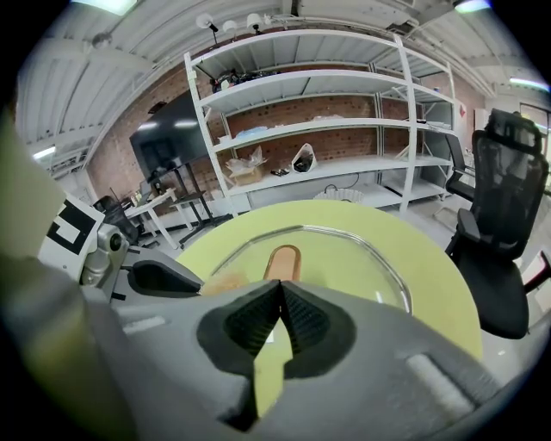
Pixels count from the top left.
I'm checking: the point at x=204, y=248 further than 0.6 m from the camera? No
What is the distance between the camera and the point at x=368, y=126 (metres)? The depth of the point at x=368, y=126 is 1.330 m.
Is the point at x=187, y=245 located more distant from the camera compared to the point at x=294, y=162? Yes
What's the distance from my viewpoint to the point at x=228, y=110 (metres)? From the lens, the point at x=228, y=110 is about 1.218 m away.
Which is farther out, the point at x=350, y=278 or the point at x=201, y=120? Between the point at x=350, y=278 and the point at x=201, y=120, the greater distance from the camera belongs to the point at x=201, y=120.
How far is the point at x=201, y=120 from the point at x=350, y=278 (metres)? Taking depth into account, the point at x=201, y=120 and the point at x=350, y=278 are 1.394 m apart.
